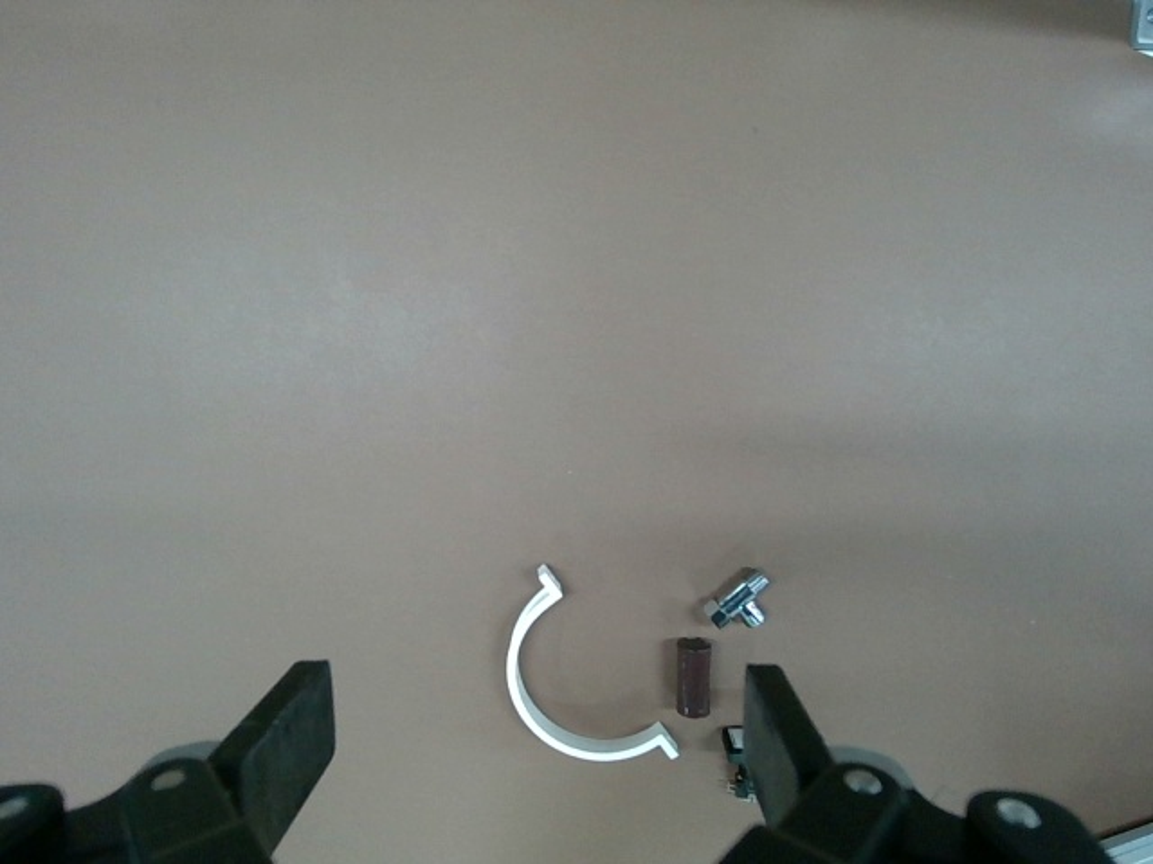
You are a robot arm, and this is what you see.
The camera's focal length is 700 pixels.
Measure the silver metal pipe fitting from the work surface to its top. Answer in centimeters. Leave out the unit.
1.8
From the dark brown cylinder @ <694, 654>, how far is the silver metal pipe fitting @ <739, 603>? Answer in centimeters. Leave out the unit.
5.7
